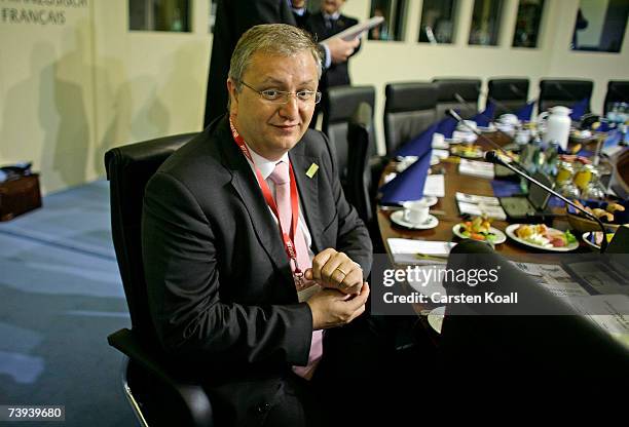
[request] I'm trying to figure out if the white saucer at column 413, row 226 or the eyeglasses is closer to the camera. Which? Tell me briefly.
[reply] Going with the eyeglasses.
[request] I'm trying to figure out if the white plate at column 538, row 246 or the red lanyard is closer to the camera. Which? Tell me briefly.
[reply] Going with the red lanyard.
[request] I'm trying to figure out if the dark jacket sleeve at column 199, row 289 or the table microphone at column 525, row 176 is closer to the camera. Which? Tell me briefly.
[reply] Going with the dark jacket sleeve.
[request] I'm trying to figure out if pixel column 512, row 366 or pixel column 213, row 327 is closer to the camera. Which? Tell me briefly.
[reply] Going with pixel column 512, row 366.
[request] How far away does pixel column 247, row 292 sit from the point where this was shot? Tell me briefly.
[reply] The camera is 5.0 ft from pixel column 247, row 292.
